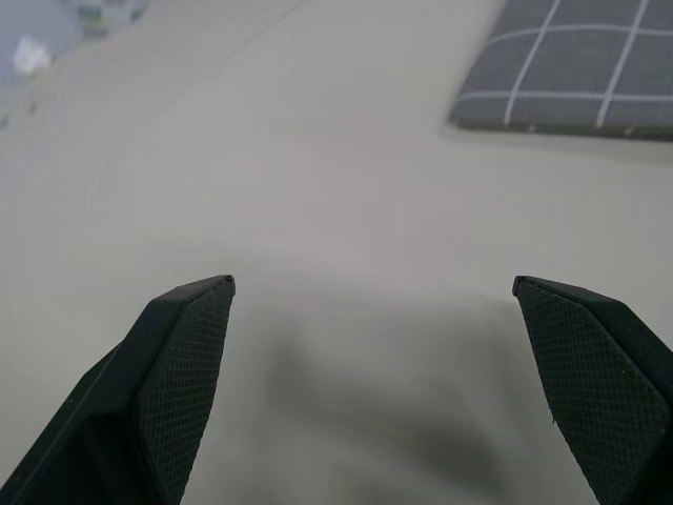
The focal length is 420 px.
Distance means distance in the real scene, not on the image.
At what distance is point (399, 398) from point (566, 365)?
4.7 centimetres

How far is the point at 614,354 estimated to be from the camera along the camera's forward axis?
0.213 feet

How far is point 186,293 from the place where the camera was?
0.082 metres

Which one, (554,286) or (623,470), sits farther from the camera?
(554,286)

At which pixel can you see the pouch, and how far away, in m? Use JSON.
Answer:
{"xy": [579, 74], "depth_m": 0.173}

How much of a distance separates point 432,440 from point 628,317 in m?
0.056

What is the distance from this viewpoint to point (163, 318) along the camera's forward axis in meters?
0.071

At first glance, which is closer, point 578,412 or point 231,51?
point 578,412

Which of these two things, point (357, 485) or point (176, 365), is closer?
point (176, 365)

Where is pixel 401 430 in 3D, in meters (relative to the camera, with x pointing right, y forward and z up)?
(0.017, 0.109, -0.046)

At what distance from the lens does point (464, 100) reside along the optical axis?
0.190m

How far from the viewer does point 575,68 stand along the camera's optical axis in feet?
0.575

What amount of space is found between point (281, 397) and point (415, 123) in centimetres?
14.2

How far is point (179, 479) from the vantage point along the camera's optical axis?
6.8cm

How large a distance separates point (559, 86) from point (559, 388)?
14.2 centimetres

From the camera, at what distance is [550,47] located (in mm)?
188

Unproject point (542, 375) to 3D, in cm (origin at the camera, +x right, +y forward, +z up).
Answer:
(4.4, 8.9, -2.6)

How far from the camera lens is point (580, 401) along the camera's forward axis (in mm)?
75
